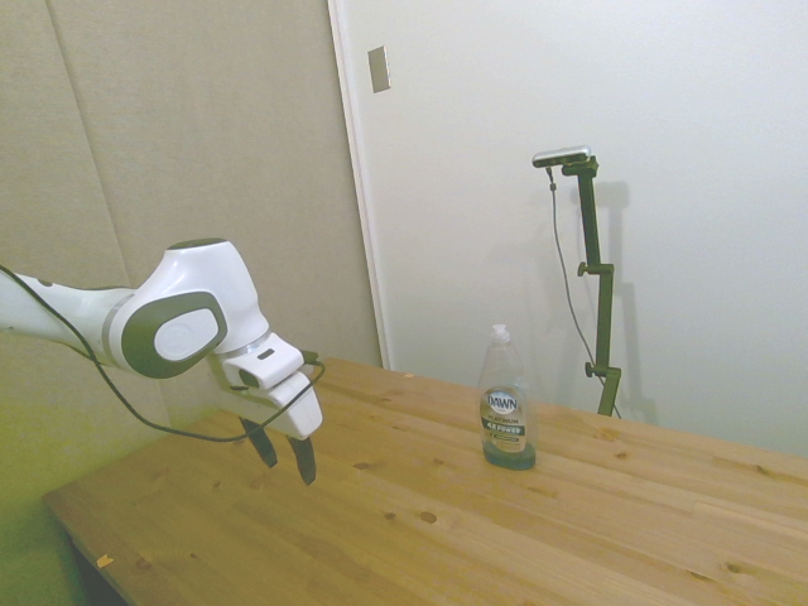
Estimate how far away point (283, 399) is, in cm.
58.0
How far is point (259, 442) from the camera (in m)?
0.714
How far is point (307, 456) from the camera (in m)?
0.660
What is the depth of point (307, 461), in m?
0.662
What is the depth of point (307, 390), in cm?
60.2
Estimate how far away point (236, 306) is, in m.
0.583
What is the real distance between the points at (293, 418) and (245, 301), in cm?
15.1
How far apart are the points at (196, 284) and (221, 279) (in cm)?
2.9
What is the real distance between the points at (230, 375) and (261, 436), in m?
0.155
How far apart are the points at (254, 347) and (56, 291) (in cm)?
21.7
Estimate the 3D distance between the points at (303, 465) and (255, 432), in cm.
9.8
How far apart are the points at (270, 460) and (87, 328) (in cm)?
31.0
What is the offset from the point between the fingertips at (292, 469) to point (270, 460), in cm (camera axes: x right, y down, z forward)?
-3.6, -0.6, 2.0
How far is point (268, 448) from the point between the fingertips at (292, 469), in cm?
4.8
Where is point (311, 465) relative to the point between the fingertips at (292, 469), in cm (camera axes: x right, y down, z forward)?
3.4, -1.8, -3.9
